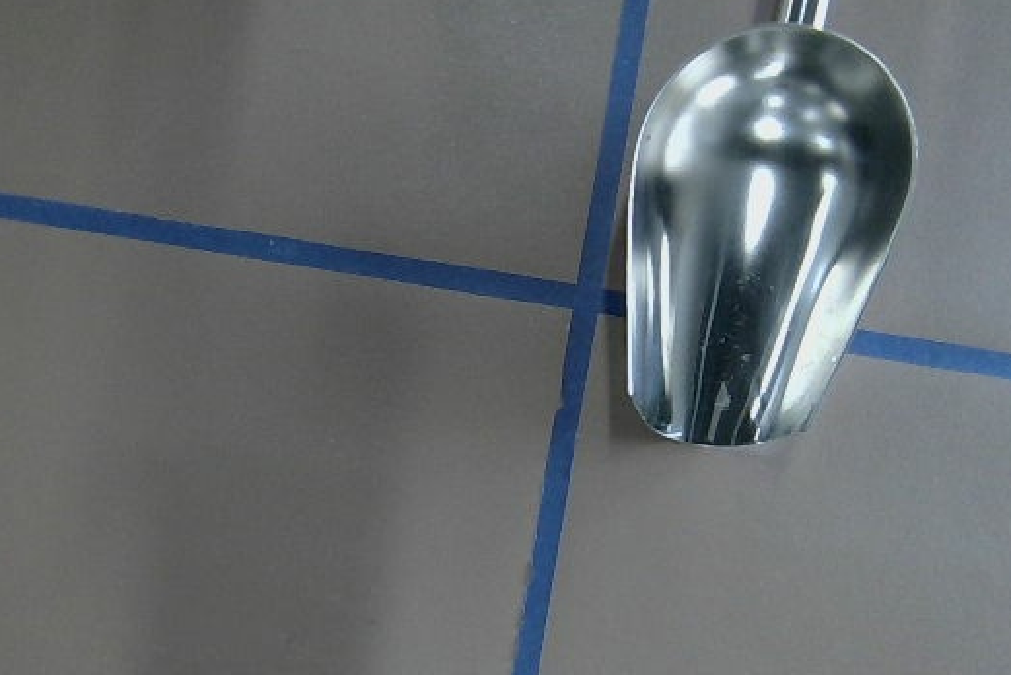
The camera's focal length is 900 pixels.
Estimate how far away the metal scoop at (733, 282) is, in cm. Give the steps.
True size ≈ 14.5 cm
Opposite edges: (681, 441), (819, 27)
Size in pixels = sqrt((819 - 681)^2 + (441 - 27)^2) = 436 px
Distance from the camera = focal length * true size / size in pixels = 900 * 14.5 / 436 = 29.9 cm
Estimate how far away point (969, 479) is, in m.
0.343
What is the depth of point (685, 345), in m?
0.322
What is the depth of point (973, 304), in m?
0.343
